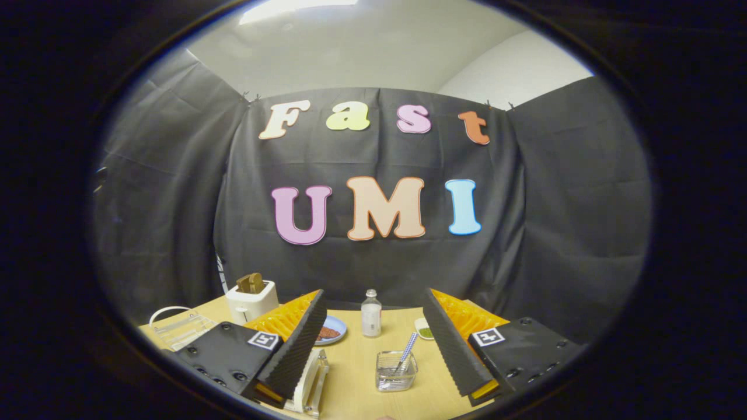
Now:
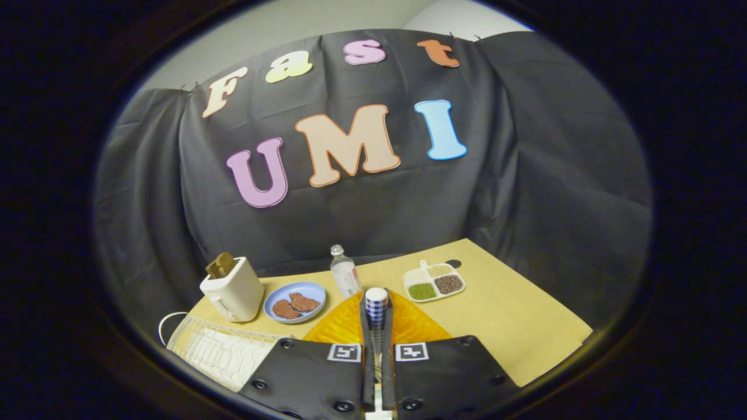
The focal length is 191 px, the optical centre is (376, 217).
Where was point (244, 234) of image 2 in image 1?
[269, 261]
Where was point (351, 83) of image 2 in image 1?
[398, 151]
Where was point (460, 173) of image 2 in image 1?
[471, 247]
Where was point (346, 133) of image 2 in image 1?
[387, 199]
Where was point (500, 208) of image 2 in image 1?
[500, 277]
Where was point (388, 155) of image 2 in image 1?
[416, 225]
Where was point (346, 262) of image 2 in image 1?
[375, 304]
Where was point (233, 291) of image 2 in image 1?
[260, 308]
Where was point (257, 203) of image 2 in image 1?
[291, 239]
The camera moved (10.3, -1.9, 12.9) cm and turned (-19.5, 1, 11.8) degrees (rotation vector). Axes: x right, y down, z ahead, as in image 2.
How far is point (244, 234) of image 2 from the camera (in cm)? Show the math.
Match in image 1: (269, 261)
Lens distortion: too large to triangulate
Depth ≈ 75.4 cm
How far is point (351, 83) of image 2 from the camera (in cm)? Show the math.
Match in image 1: (398, 151)
Lens distortion: too large to triangulate
Depth ≈ 62.7 cm
